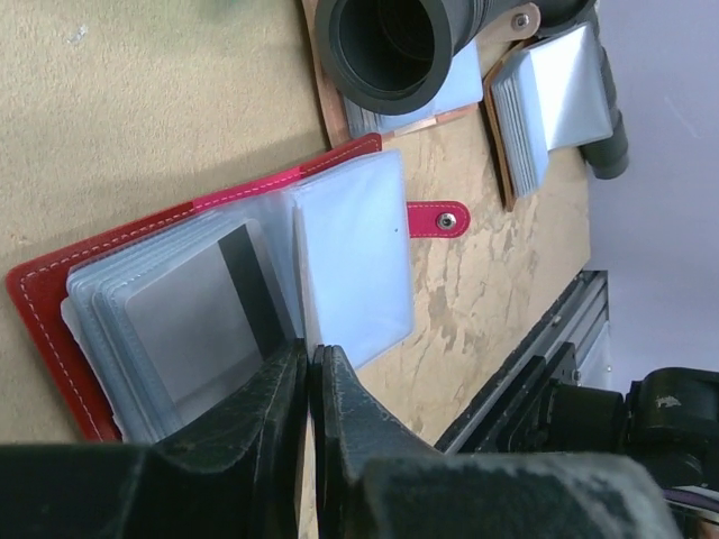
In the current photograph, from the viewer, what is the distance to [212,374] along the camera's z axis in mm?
141

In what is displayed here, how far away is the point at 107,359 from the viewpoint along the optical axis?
12.4 cm

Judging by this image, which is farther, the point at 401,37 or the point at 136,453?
the point at 401,37

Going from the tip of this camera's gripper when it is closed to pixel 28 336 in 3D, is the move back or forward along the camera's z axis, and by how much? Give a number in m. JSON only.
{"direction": "back", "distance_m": 0.021}

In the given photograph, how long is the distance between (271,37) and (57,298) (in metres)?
0.13

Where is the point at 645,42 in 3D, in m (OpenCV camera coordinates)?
(0.331, -0.264, 0.575)

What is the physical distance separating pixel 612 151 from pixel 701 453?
0.34 metres

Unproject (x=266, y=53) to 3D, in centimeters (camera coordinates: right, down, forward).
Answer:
(-3.7, -8.6, 19.2)

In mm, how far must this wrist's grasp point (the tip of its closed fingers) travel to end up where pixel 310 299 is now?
29

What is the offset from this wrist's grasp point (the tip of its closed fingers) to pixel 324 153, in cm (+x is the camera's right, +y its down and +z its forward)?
(-0.2, -7.8, 7.2)

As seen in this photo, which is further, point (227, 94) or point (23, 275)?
point (227, 94)

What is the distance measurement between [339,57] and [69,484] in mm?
185

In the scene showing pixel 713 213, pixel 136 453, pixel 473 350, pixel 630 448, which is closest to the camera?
pixel 136 453

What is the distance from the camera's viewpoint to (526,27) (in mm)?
324

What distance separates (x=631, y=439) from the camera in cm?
40.0

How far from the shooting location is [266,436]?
8.1cm

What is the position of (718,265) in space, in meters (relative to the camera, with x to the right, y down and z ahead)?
(0.434, -0.005, 0.603)

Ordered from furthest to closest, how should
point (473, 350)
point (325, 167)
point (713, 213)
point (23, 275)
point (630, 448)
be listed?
point (713, 213) → point (630, 448) → point (473, 350) → point (325, 167) → point (23, 275)

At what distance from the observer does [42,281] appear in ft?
0.40

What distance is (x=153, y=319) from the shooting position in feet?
0.41

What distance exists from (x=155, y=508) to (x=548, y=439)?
0.46 metres

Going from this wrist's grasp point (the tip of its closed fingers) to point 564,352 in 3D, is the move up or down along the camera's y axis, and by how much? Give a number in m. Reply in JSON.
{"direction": "down", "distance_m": 0.061}

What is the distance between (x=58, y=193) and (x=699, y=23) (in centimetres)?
66.2

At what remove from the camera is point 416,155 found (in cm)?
28.5

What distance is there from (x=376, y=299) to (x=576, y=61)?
31.5cm

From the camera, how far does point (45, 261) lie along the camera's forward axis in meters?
0.13

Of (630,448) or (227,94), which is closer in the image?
(227,94)
